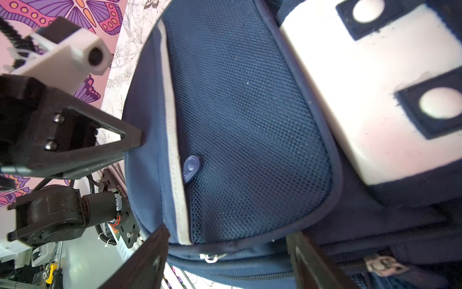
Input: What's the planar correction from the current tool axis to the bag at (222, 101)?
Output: 0.002 m left, then 0.058 m up.
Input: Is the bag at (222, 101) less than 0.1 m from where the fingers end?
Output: Yes.
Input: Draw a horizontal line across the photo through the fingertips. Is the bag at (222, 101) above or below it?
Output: Above.
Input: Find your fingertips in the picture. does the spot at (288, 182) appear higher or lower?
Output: Higher.
